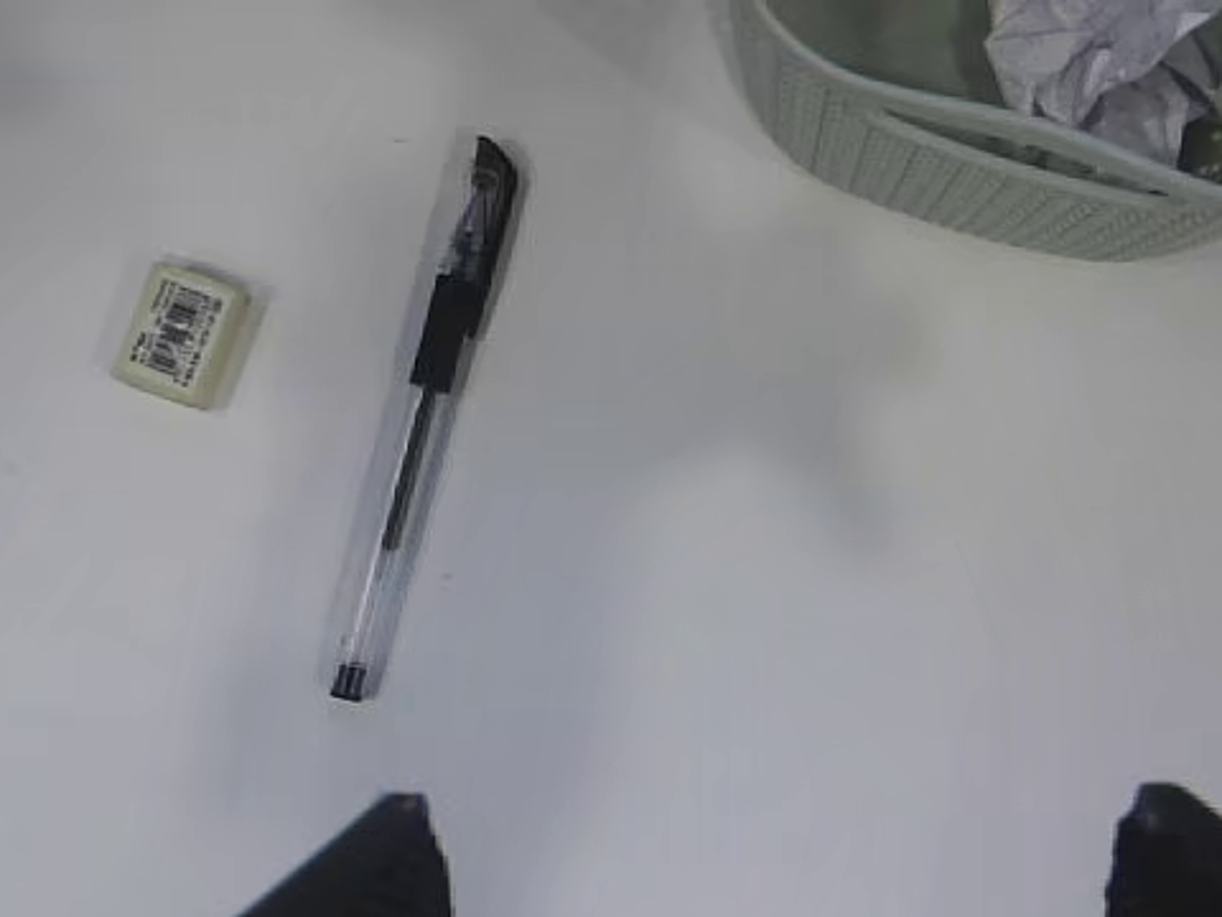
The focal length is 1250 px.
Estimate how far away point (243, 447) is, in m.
0.326
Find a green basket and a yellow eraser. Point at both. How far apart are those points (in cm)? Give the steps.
Green basket: pixel (1037, 192), depth ≈ 27.8 cm
Yellow eraser: pixel (179, 334), depth ≈ 31.4 cm
Difference in the image plane ≈ 20.9 cm
Depth difference = 31.4 − 27.8 = 3.6 cm
Distance = √(difference in the image plane² + depth difference²) = √(20.9² + 3.6²) = 21.2 cm
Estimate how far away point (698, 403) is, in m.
0.338
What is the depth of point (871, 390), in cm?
34.3
